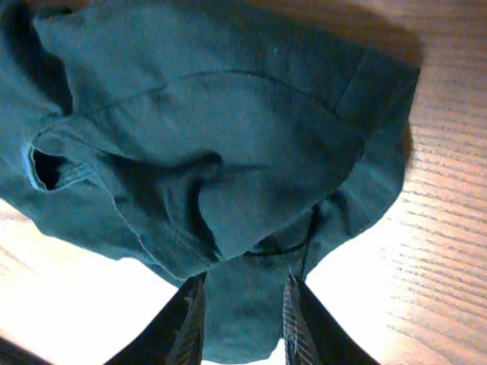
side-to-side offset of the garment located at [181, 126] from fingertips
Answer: 28 mm to the left.
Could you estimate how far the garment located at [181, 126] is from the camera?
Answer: Approximately 144 mm.
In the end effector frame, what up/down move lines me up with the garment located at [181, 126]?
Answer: You need 33 mm up.
